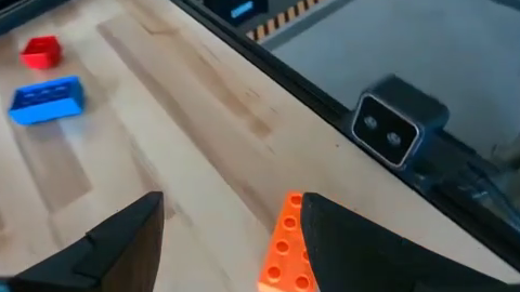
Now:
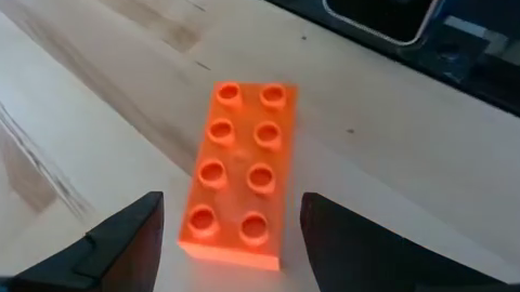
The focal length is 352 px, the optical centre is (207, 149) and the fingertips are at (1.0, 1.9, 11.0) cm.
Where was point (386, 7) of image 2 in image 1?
[385, 144]
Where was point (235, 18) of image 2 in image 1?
[297, 124]
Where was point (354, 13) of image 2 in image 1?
[368, 141]
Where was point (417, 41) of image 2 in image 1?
[401, 166]
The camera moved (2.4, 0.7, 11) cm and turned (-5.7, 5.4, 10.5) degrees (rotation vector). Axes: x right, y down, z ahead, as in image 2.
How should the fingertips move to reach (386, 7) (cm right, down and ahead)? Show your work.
In image 1: (385, 144)
Lens distortion: small
Without the rotation = (385, 144) rotated by (5.7, -5.4, -10.5) degrees = (340, 81)
Shift in y = 81 - 7 = 74 px
Pixels from centre = 81 - 149 = -68 px
Depth = (focal length * move down - pixels from centre * move ahead) / shift = (352 * 0.7 - (-68) * 11) / 74 = (246.4 - (-748)) / 74 = 994.4 / 74 = 13.4 cm
Right of the camera = (x - centre x) * depth / focal length = (386 - 207) * 13.4 / 352 = 6.8 cm
Down from the camera = (y - centre y) * depth / focal length = (7 - 149) * 13.4 / 352 = -5.4 cm
From the fingertips = (right, down, depth) - fingertips = (6.8, -5.4, 13.4) - (1.0, 1.9, 11.0) = (5.8, -7.3, 2.4) cm
Between the fingers? no
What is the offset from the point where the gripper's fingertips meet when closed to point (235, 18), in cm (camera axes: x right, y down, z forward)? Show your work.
In image 1: (297, 124)
Lens distortion: small
Without the rotation = (297, 124) rotated by (5.7, -5.4, -10.5) degrees = (254, 76)
Shift in y = 76 - 18 = 58 px
Pixels from centre = 76 - 149 = -73 px
Depth = (focal length * move down - pixels from centre * move ahead) / shift = (352 * 0.7 - (-73) * 11) / 58 = (246.4 - (-803)) / 58 = 1049.4 / 58 = 18.1 cm
Right of the camera = (x - centre x) * depth / focal length = (235 - 207) * 18.1 / 352 = 1.4 cm
Down from the camera = (y - centre y) * depth / focal length = (18 - 149) * 18.1 / 352 = -6.7 cm
From the fingertips = (right, down, depth) - fingertips = (1.4, -6.7, 18.1) - (1.0, 1.9, 11.0) = (0.4, -8.6, 7.1) cm
Between the fingers? no
